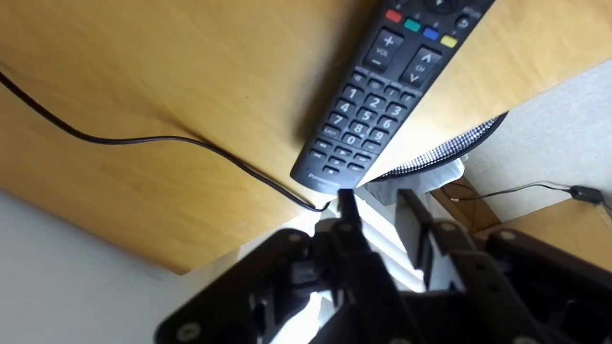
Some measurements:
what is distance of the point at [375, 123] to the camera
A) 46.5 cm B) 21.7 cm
B
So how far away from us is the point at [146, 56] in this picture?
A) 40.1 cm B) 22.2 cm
B
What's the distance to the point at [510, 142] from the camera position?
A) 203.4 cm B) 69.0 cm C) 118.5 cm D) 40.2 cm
C
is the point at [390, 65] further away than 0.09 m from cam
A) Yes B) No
A
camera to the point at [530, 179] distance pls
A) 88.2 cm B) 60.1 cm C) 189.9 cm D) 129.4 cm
D
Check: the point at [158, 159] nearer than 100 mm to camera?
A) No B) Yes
A
